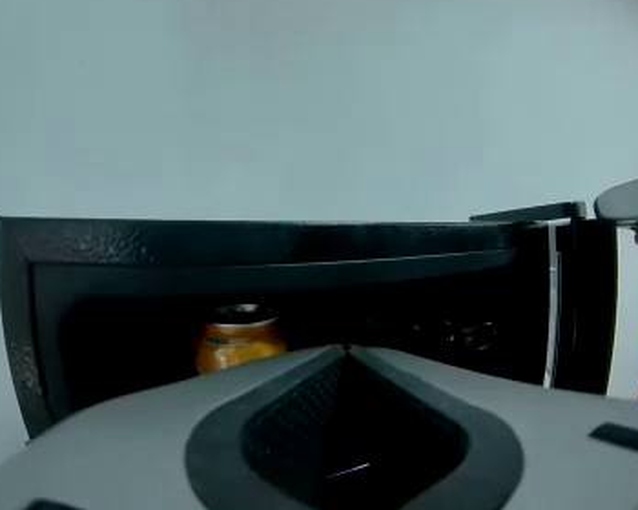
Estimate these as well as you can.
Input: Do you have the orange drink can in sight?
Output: Yes.
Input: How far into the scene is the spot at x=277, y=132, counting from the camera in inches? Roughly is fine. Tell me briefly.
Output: Looking through the camera, the spot at x=277, y=132 is about 34 in away.
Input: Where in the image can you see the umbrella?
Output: I can't see the umbrella here.
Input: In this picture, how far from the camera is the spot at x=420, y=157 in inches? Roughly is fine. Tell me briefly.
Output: The spot at x=420, y=157 lies at roughly 33 in from the camera.
